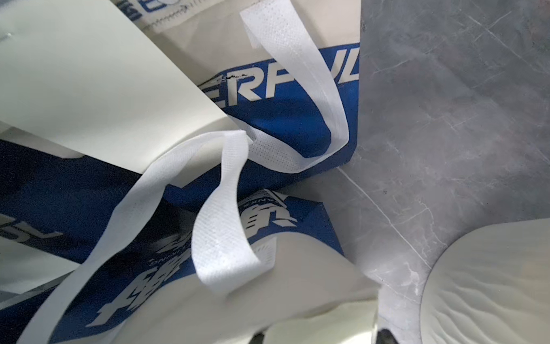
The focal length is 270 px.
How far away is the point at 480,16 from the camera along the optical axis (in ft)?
1.130

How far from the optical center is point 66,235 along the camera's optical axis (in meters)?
0.218

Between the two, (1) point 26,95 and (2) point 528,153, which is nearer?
(1) point 26,95

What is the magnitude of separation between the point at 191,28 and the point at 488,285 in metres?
0.248

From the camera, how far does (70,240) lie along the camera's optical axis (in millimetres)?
221

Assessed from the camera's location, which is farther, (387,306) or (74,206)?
(387,306)

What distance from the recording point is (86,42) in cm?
12.2

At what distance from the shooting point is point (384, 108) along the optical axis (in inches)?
13.58

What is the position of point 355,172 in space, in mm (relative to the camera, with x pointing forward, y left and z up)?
(337, -106, -1)

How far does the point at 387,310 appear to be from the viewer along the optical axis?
0.301 metres

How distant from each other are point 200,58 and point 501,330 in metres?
0.238

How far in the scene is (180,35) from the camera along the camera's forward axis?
0.142m

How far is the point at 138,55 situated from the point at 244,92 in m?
0.073

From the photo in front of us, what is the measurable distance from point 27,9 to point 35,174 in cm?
13.3

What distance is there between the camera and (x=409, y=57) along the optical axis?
351 millimetres

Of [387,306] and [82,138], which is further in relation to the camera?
[387,306]

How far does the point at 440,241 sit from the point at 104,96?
13.49 inches

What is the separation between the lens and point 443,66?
34.1 cm

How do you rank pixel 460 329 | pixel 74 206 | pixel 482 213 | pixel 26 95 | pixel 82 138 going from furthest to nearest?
pixel 482 213
pixel 74 206
pixel 460 329
pixel 82 138
pixel 26 95

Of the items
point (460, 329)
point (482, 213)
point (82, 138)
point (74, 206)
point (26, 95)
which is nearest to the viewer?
point (26, 95)

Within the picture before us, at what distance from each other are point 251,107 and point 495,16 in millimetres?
375

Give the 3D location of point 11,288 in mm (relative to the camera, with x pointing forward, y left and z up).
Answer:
(201, 169, -72)

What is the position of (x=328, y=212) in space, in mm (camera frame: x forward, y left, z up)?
(335, -71, -48)
